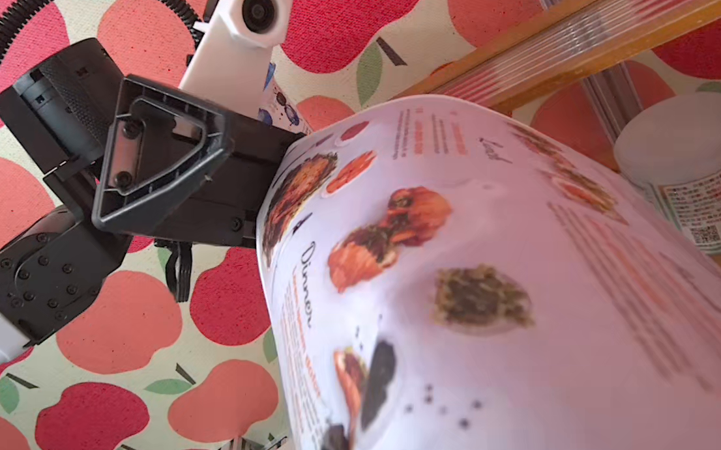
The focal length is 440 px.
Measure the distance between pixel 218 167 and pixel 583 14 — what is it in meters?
0.274

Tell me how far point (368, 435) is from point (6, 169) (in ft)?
1.986

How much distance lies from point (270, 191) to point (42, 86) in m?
0.136

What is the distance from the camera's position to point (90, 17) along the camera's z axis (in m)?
0.443

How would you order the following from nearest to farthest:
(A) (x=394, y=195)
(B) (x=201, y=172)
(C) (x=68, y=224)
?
(A) (x=394, y=195), (B) (x=201, y=172), (C) (x=68, y=224)

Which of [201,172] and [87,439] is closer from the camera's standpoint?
[201,172]

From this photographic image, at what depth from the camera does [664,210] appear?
0.280 metres

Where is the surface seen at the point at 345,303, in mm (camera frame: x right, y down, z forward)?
(-3, 15, 96)

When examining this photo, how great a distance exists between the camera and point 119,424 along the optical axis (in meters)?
0.698

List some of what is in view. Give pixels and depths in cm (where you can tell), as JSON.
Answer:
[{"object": "white-lidded jar", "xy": [690, 177], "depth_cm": 25.6}, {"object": "sheet", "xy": [561, 365]}]

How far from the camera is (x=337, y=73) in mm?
512

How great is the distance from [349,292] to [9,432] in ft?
2.764

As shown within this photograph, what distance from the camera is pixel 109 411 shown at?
685 mm

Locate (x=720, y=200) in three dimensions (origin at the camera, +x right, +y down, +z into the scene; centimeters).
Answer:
(20.7, -1.4, 26.1)

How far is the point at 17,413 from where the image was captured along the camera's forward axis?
660 mm

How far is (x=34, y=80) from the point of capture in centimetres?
20.8

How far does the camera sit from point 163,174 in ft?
0.518

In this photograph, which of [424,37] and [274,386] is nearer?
[424,37]
